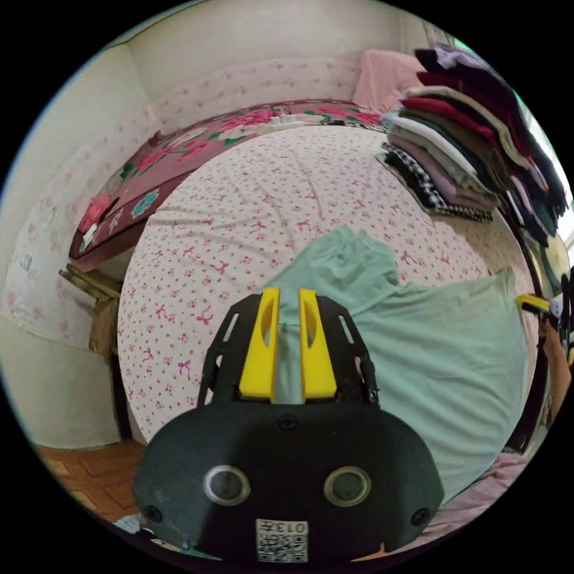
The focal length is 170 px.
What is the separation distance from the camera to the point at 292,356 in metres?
0.173

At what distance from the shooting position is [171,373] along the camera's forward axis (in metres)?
0.180

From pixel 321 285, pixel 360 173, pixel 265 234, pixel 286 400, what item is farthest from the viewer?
pixel 360 173

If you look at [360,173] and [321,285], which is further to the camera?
[360,173]

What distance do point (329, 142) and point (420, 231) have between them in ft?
1.186

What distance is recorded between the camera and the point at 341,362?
71mm

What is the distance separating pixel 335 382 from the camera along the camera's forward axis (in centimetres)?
6.4

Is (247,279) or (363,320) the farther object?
(247,279)

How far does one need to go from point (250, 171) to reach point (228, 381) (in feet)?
1.322

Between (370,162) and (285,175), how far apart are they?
0.711 ft

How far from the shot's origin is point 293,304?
193 mm

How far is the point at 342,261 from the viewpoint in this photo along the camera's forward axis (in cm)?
20.4

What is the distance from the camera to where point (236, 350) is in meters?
0.076

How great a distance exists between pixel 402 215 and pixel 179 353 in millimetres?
414

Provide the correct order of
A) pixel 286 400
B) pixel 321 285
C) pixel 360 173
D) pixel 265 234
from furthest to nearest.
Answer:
pixel 360 173, pixel 265 234, pixel 321 285, pixel 286 400

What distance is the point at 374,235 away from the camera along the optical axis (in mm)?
228

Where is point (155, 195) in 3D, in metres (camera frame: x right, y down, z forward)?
(-0.532, -0.380, 0.473)

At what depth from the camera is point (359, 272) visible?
19.7 centimetres

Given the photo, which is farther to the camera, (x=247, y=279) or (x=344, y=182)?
(x=344, y=182)

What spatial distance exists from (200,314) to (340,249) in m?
0.206

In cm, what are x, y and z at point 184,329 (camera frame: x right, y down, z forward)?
(-14.4, 5.1, 20.1)

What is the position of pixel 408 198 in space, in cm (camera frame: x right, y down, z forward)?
(23.7, -18.5, 25.7)

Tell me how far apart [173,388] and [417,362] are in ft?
1.029
